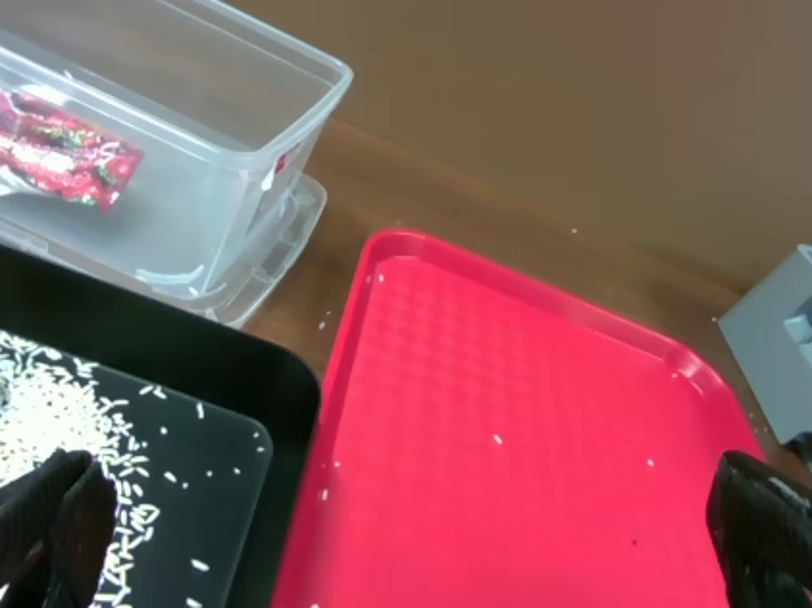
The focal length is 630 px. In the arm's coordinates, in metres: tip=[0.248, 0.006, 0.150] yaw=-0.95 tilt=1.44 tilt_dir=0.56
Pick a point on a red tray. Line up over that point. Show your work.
Red tray: at (528, 431)
Going straight down, the gripper lands: below the picture
Gap right in the picture ≈ 0.144 m
Gap up in the picture ≈ 0.184 m
Picture right, in the arm's axes = (cos(yaw), sin(yaw)) = (cos(-0.95), sin(-0.95)) = (0.582, -0.813)
Picture up, in the arm's axes = (-sin(yaw), cos(yaw)) = (0.813, 0.582)
Move = gap right × picture right + gap up × picture up = 0.144 × (0.582, -0.813) + 0.184 × (0.813, 0.582) = (0.233, -0.010) m
Goal = tip + move = (0.248, 0.006) + (0.233, -0.010) = (0.481, -0.004) m
Distance to move = √(0.233² + (-0.010)²) = 0.233 m
Lined up to begin with (within 0.02 m)? 0.233 ≥ 0.02, so no
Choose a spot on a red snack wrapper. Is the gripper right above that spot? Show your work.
Red snack wrapper: at (66, 156)
Going straight down, the gripper lands: below the picture
Gap right in the picture ≈ -0.131 m
Gap up in the picture ≈ 0.210 m
Picture right, in the arm's axes = (cos(yaw), sin(yaw)) = (cos(-0.95), sin(-0.95)) = (0.582, -0.813)
Picture up, in the arm's axes = (-sin(yaw), cos(yaw)) = (0.813, 0.582)
Move = gap right × picture right + gap up × picture up = -0.131 × (0.582, -0.813) + 0.210 × (0.813, 0.582) = (0.094, 0.229) m
Goal = tip + move = (0.248, 0.006) + (0.094, 0.229) = (0.342, 0.235) m
Distance to move = √(0.094² + 0.229²) = 0.248 m
Lined up (within 0.02 m)? 0.248 ≥ 0.02, so no
